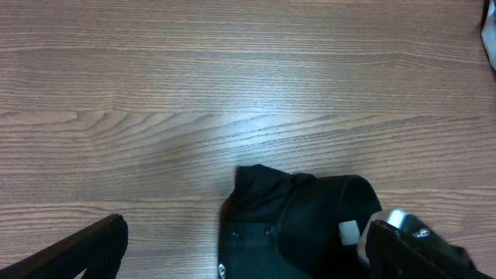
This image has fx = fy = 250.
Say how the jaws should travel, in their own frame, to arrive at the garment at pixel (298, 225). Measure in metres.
0.066 metres right, 0.175 metres down, 0.177 metres forward
